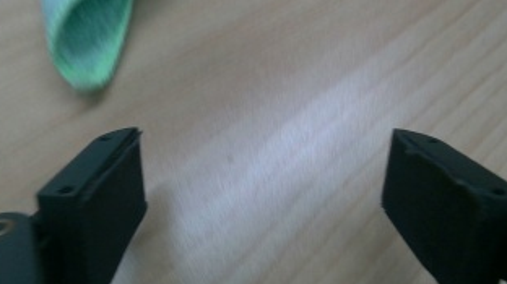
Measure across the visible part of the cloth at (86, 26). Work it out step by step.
Physical span ~ 2.9 cm
Endpoints: (46, 26), (127, 26)
Apparent span = 127 - 46 = 81 px
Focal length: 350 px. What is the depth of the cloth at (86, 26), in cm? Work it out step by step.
Depth = focal length * physical span / apparent span = 350 * 2.9 / 81 = 12.5 cm
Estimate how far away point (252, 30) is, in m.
0.146
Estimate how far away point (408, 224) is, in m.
0.089
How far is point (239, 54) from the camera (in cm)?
14.1
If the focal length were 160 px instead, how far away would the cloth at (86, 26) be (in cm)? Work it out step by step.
Depth = focal length * physical span / apparent span = 160 * 2.9 / 81 = 5.7 cm
